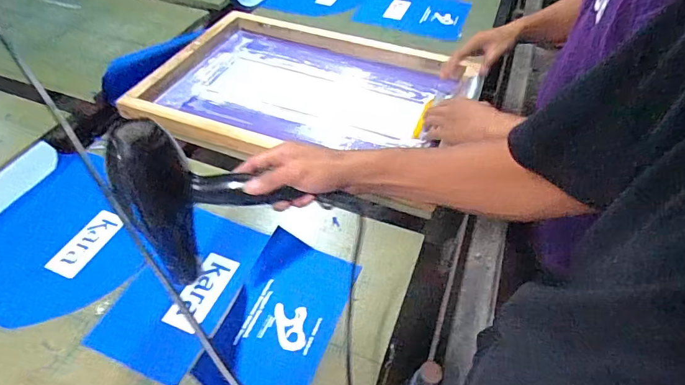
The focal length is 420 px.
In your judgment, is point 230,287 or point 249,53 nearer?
point 230,287

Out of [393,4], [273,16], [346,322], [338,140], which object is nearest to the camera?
[346,322]

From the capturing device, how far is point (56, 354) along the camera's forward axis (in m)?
0.53

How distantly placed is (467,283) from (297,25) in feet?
2.52

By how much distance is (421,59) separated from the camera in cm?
100.2

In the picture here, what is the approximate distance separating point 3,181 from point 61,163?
97 mm

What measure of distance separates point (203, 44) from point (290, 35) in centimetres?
21.8

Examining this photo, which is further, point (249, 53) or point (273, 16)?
point (273, 16)

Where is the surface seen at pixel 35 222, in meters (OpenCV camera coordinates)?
(-0.564, 0.056, 0.755)

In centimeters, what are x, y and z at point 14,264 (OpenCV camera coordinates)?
(-57.1, 12.6, 71.5)

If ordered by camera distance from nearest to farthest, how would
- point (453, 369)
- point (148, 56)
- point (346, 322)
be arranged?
1. point (453, 369)
2. point (346, 322)
3. point (148, 56)

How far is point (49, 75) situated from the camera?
0.89m

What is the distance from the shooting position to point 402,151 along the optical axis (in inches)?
17.55

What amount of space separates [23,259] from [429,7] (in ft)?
3.85

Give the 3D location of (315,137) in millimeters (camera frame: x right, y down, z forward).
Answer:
(-53, -109, 838)

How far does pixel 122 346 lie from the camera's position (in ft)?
1.79

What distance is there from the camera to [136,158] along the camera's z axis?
0.44 m

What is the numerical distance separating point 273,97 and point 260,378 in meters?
0.59

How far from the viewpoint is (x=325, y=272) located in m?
0.63

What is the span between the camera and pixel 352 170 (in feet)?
1.46

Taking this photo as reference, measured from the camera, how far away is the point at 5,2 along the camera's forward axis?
1.08m

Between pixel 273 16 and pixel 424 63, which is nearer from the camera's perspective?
pixel 424 63

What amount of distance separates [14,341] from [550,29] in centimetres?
102.9
